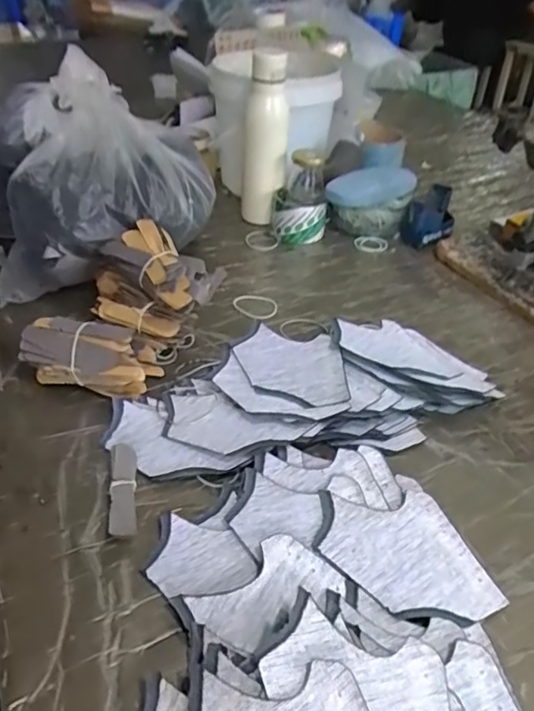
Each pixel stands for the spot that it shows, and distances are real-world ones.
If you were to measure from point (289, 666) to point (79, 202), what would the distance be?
51.4 cm

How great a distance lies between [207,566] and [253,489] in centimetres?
7.2

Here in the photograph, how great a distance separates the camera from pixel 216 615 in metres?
0.377

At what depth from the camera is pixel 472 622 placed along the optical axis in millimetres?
386

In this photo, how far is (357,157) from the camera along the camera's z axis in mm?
867

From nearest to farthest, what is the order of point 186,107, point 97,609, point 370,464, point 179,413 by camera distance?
point 97,609 < point 370,464 < point 179,413 < point 186,107

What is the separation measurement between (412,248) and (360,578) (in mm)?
565

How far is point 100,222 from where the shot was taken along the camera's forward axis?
0.641 metres

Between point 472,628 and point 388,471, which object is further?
point 388,471

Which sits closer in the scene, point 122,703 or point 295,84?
point 122,703

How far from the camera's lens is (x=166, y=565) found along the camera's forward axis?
0.411 metres

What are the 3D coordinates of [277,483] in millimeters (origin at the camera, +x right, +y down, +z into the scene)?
(9, 107, 461)

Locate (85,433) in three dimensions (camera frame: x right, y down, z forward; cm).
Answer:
(-16.8, 7.3, 51.1)

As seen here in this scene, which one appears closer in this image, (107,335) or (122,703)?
(122,703)

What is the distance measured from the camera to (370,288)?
73.6 centimetres

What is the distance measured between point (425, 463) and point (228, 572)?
21.1 cm

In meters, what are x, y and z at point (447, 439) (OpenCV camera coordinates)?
(0.175, 0.081, 0.532)

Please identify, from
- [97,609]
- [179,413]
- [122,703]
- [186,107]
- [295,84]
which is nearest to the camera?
[122,703]

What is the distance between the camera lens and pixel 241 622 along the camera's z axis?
14.78 inches

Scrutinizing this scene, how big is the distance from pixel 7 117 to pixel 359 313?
48.2 centimetres

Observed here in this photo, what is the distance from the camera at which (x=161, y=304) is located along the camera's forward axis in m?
0.588

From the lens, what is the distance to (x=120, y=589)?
0.396m

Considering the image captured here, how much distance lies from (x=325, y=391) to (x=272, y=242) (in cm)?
37.4
